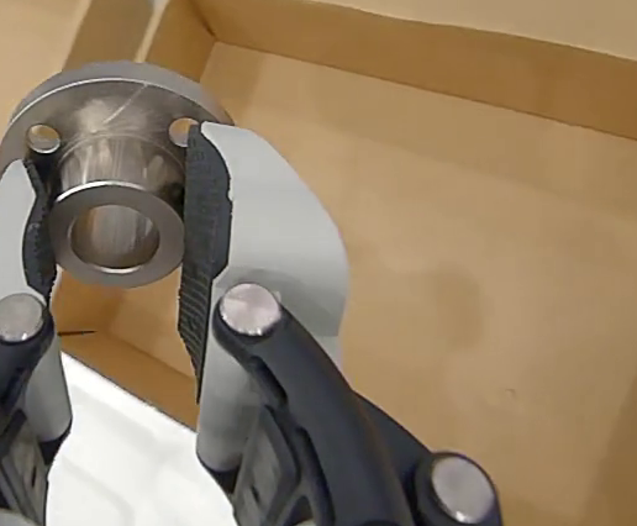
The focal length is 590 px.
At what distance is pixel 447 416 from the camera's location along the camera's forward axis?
0.328 metres

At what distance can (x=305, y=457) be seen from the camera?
7.7cm

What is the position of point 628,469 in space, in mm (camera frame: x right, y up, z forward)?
(136, -92, 310)

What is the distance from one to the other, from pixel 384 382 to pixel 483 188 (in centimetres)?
11.3

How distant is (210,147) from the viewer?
0.371 ft

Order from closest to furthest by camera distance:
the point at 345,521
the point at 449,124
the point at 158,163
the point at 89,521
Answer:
the point at 345,521 < the point at 158,163 < the point at 449,124 < the point at 89,521

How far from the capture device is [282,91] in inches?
14.03

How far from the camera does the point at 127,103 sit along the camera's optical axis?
0.381 feet

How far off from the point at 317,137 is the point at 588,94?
0.451 ft

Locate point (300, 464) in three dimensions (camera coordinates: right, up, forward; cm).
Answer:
(-0.3, -2.5, 7.8)

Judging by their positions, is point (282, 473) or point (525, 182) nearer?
point (282, 473)

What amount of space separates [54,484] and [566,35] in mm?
383

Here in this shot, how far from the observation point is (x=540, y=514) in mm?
316

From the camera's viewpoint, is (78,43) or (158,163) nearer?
(158,163)

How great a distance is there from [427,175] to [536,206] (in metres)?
0.054

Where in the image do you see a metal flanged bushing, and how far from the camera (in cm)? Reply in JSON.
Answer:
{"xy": [104, 168], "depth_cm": 11.5}

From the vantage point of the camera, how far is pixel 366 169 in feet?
1.125

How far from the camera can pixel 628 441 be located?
1.018ft
